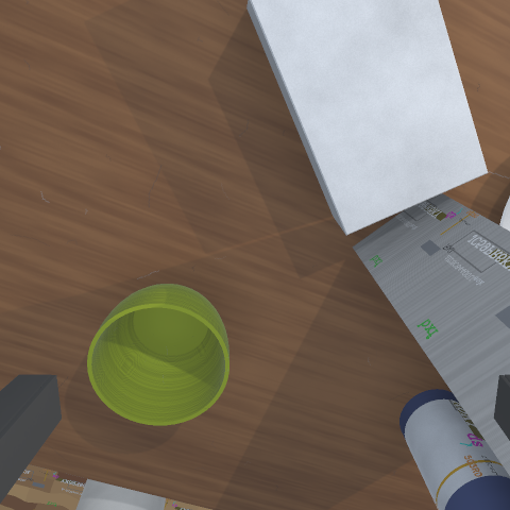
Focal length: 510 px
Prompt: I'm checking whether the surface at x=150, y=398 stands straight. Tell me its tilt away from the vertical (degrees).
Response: roughly 6 degrees

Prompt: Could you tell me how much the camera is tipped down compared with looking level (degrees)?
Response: roughly 71 degrees

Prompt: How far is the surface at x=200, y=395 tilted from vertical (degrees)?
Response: roughly 3 degrees

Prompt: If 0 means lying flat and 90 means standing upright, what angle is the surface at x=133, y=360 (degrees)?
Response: roughly 69 degrees

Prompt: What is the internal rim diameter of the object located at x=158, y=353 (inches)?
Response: roughly 3.3 inches

